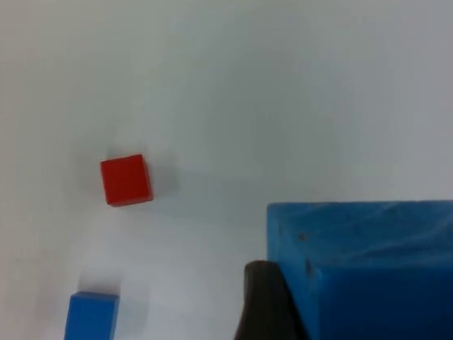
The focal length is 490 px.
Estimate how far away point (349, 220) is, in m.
0.112
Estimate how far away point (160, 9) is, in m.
0.384
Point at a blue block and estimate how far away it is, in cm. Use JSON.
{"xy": [92, 311], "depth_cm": 30.9}
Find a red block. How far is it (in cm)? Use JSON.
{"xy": [126, 183], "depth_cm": 32.6}
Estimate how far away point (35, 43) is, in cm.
37.7
